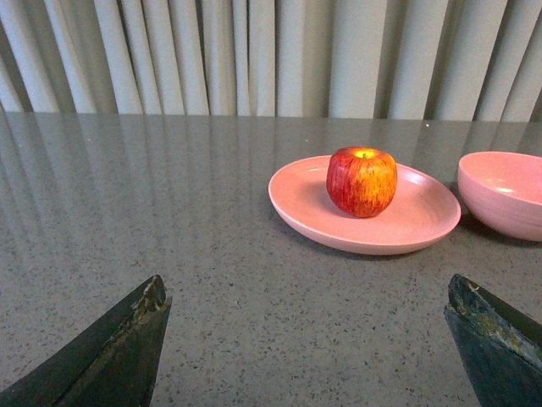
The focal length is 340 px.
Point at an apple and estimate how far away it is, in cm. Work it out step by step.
Location: (362, 180)
Edges: (326, 182), (396, 182)
Apparent size = 396 - 326 = 70 px
Actual size ≈ 6.8 cm
Depth = focal length * actual size / apparent size = 340 * 6.8 / 70 = 33.0 cm
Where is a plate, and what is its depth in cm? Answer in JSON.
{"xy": [305, 213], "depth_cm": 35.5}
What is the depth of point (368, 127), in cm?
66.4
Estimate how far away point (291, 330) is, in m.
0.23
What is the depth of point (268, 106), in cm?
70.8
